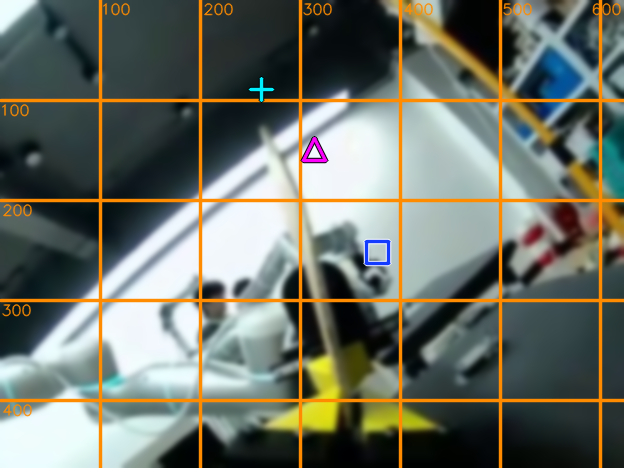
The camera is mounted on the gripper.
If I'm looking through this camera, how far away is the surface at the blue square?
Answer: Its depth is about 335 cm.
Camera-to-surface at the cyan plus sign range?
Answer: It's 368 cm away.
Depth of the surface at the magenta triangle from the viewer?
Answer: The camera is 362 cm from the surface at the magenta triangle.
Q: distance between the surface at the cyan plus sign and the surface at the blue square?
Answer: About 199 cm.
